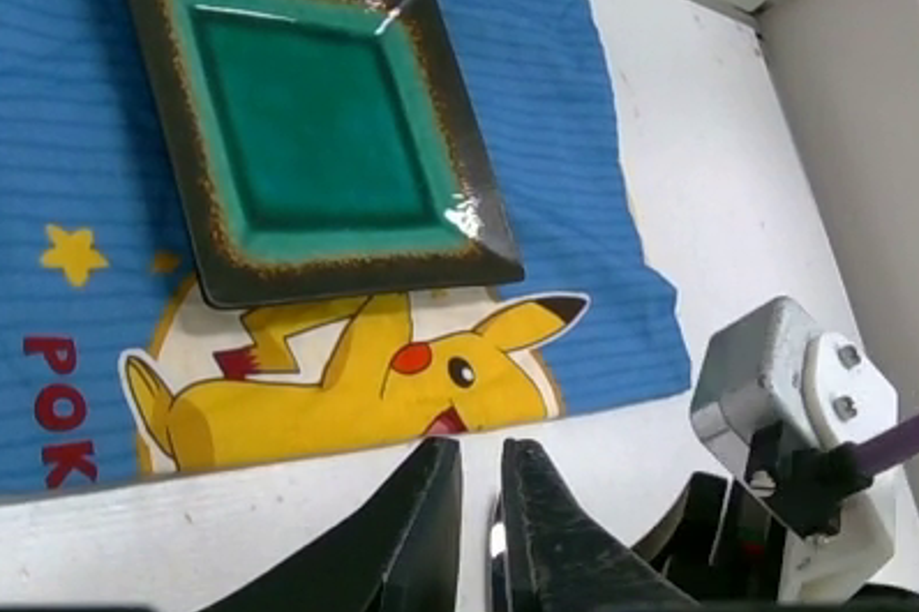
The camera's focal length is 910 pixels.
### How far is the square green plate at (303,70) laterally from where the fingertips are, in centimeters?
Just about 10.6 cm left.

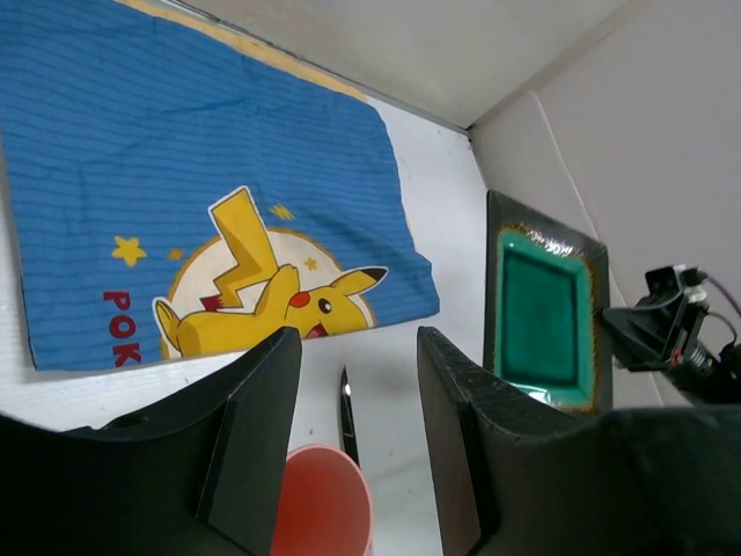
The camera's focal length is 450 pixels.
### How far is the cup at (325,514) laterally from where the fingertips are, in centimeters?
Just about 2.9 cm left.

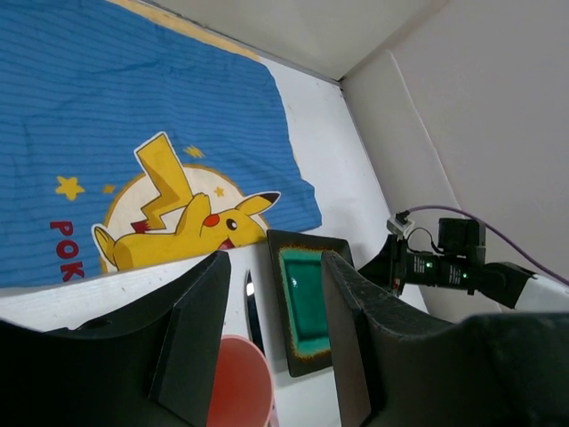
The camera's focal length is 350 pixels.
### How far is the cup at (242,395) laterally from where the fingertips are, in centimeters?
Just about 3.5 cm left.

